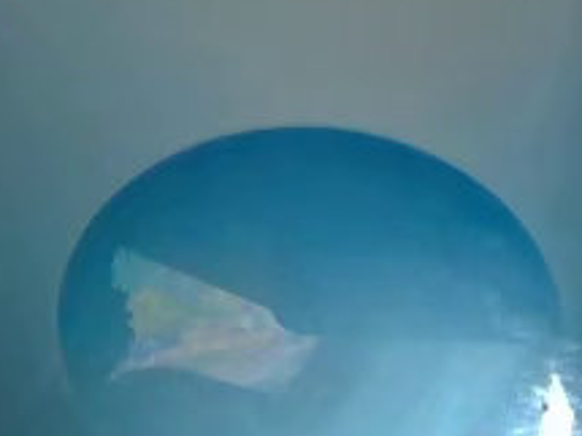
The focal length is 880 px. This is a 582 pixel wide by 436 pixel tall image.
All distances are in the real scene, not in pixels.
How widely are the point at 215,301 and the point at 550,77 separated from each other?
34mm

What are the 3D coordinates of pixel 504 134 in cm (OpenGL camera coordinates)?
(1.7, 0.7, -6.9)

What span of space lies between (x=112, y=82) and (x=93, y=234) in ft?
0.044

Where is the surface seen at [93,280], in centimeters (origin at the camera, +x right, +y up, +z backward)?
(-1.7, -0.5, -7.7)

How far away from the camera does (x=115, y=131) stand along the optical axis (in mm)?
71

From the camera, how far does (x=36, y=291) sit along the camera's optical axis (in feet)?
0.254

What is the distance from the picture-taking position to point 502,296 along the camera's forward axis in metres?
0.076

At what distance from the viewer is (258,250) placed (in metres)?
0.075

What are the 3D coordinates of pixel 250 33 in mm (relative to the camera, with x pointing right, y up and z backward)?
(-3, 14, -66)

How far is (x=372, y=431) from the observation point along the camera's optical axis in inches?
3.29

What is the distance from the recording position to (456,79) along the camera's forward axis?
0.220 feet

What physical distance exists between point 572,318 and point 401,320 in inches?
0.59

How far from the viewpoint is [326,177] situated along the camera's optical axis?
7.2 cm

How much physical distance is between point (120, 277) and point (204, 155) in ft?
0.045

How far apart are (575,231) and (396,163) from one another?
1.6 cm

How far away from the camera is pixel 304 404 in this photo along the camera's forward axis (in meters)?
0.082

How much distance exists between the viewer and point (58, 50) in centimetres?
6.8
